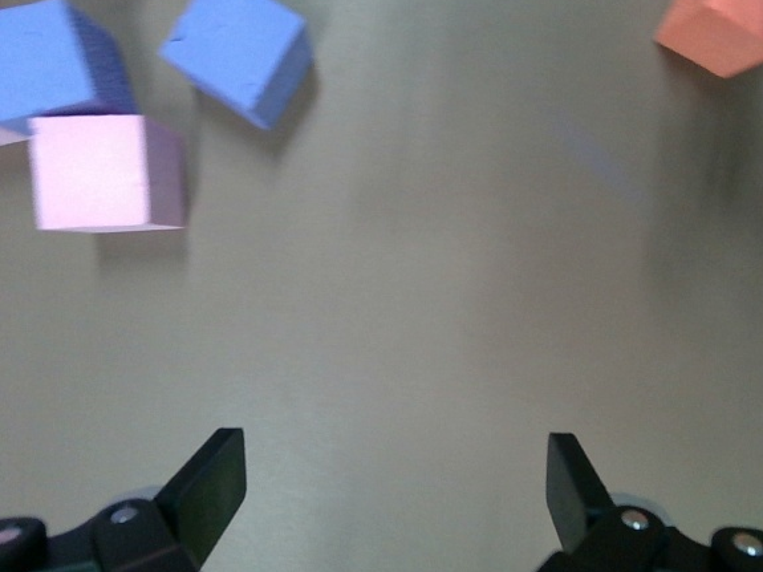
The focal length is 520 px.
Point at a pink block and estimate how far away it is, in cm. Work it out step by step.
Pixel: (101, 173)
Endpoints: (105, 114), (110, 231)
Apparent size = sqrt((110 - 105)^2 + (231 - 114)^2) = 117 px
Physical size ≈ 6.6 cm
Distance from the camera = focal length * physical size / apparent size = 520 * 6.6 / 117 = 29.3 cm
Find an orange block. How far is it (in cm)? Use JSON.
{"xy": [735, 7], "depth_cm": 32.0}
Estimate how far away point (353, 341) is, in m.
0.369
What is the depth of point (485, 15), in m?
0.366
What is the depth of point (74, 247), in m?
0.348
